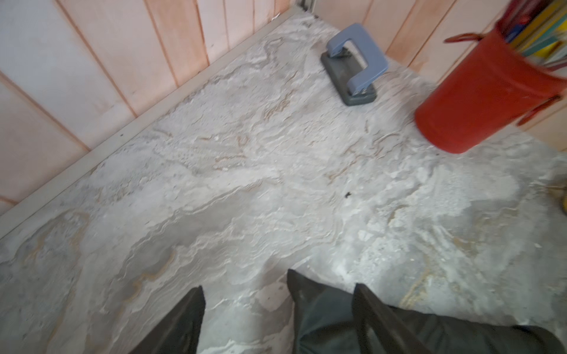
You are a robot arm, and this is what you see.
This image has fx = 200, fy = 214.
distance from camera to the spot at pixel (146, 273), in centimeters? It's roughly 17.2 cm from the lens.
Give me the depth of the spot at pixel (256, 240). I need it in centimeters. The camera is 19.7 cm from the spot at pixel (256, 240).
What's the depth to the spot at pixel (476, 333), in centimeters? I'd say 17.9 cm.
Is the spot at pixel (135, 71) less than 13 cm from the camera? no
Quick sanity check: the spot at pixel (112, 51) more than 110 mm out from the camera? yes
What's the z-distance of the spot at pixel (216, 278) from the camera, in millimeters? It's about 178 mm away.
